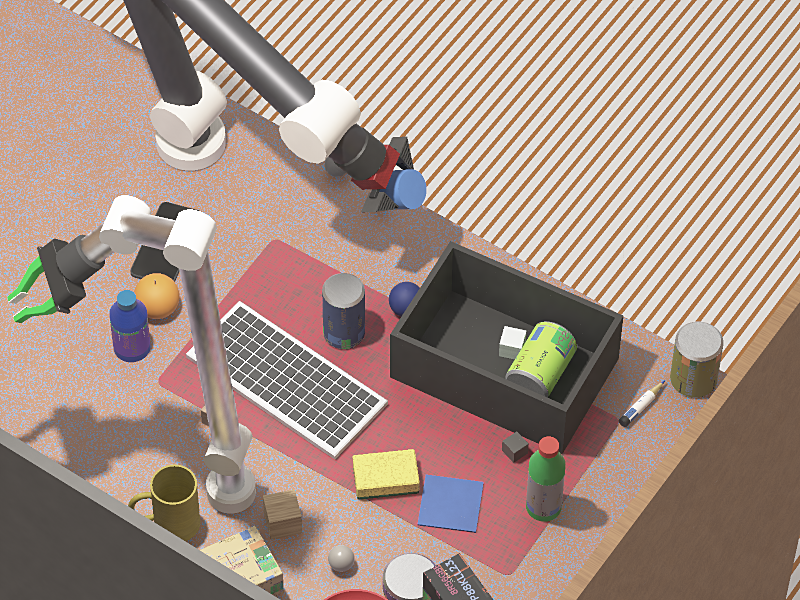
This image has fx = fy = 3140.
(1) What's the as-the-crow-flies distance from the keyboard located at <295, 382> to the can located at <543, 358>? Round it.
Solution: approximately 0.4 meters
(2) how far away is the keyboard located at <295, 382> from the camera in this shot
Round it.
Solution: approximately 4.9 meters
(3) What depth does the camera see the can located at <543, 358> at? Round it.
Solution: approximately 4.8 meters
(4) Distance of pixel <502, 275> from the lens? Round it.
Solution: approximately 4.9 meters
